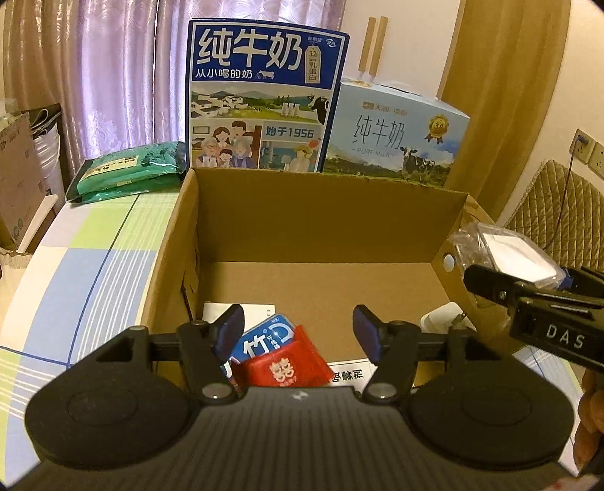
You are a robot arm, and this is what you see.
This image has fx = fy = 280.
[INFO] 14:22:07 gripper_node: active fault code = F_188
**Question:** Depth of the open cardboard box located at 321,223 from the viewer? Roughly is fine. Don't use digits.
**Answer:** thirty-two centimetres

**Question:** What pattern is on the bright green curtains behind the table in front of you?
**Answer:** The curtains are pale pinkish-purple, not green.

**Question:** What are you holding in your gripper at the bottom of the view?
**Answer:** Nothing, the jaws are empty.

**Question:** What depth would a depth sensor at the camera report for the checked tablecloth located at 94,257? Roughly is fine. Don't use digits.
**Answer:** thirty centimetres

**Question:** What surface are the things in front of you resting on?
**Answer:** They are on a table covered with a checked cloth.

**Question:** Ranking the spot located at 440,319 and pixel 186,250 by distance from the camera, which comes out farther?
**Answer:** the spot located at 440,319

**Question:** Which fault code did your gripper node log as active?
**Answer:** The active fault code logged was F_188.

